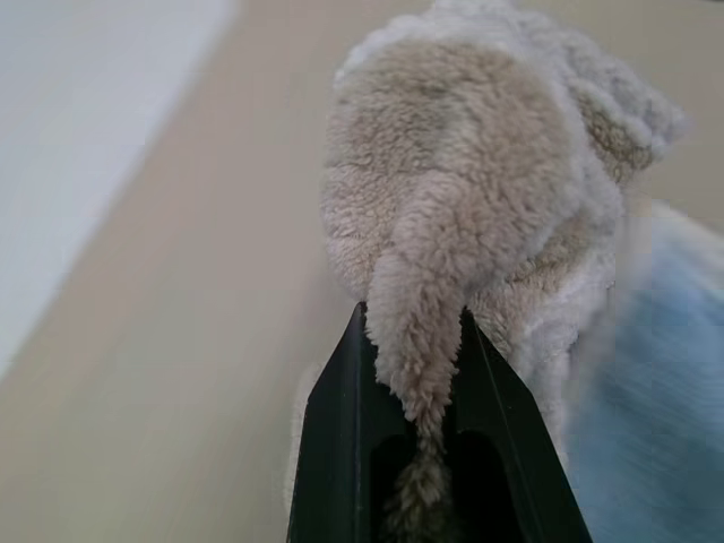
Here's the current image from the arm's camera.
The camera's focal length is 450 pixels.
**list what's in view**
Gripper jaws, fuzzy beige cloth, blurry blue item, plain surface

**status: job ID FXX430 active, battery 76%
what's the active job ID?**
FXX430

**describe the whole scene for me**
A dark two-jaw gripper has a fluffy beige cloth with paler edges pinched between its fingers. A blurry light blue item sits off to the right. The background is a plain beige surface with a pale area in the upper left corner.

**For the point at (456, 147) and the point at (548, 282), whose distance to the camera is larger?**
point at (548, 282)

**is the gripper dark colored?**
Yes, it's black.

